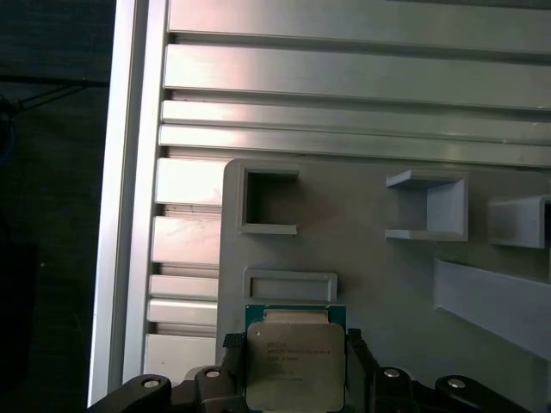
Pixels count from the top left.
Q: Is the cpu located at (294, 362) at a shallower depth than the point at (501, 294)? Reply YES or NO.
A: YES
Q: Which is farther out, the point at (124, 399) or the point at (282, 97)?
A: point at (282, 97)
Q: What's the distance from my viewpoint to the point at (521, 74)? Answer in cm. No need to be exact.
A: 23
Q: How far away from the viewer does the point at (447, 226) sit? Answer in cm. No need to be exact.
A: 20
Q: The point at (484, 211) and the point at (95, 96): which one is nearer to the camera?
A: point at (484, 211)
Q: I need the actual distance from the cpu located at (294, 362) to the point at (521, 74), not the on-screen one. Answer in cm. No need to be exact.
A: 25
